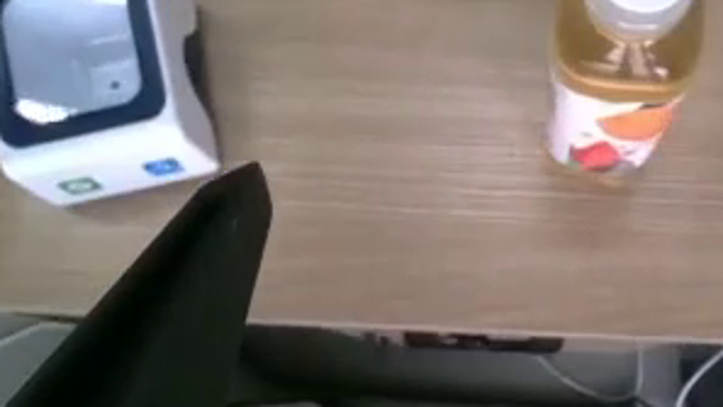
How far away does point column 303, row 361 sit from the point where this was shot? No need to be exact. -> 1189 mm
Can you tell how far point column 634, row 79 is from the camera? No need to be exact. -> 296 mm
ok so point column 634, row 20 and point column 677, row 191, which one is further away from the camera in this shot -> point column 677, row 191
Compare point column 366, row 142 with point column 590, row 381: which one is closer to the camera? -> point column 366, row 142
